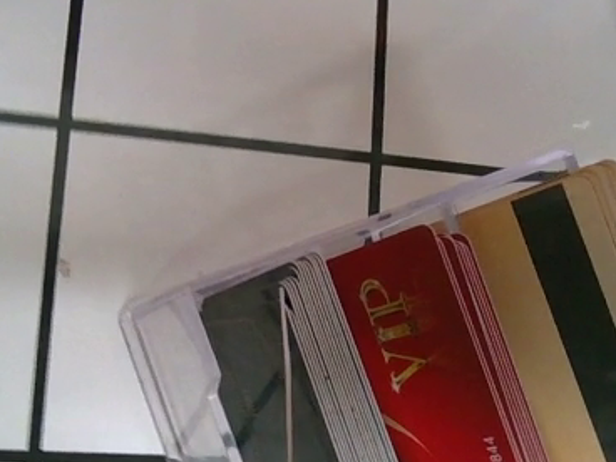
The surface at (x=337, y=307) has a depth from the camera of 153 millimeters.
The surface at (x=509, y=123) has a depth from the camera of 236 millimeters.
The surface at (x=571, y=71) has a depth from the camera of 245 millimeters.
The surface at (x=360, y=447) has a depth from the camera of 150 millimeters.
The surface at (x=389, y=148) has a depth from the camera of 224 millimeters.
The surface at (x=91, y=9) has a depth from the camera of 209 millimeters.
